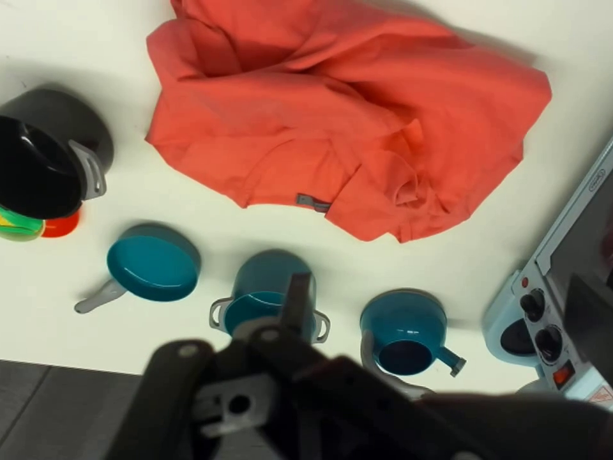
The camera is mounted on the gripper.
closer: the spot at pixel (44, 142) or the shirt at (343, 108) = The shirt at (343, 108)
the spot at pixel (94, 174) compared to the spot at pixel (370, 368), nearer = The spot at pixel (94, 174)
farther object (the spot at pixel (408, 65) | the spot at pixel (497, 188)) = The spot at pixel (497, 188)
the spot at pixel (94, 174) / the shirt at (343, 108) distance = 249 millimetres
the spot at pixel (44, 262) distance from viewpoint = 662 millimetres
